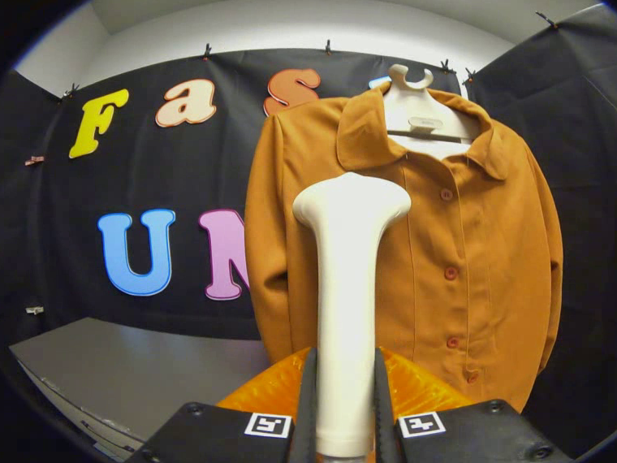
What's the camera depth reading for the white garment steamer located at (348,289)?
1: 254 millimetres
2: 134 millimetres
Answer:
2
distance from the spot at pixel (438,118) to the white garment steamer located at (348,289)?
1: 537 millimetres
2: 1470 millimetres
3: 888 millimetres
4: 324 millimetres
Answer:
4
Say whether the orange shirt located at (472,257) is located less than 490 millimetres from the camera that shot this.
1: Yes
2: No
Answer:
1
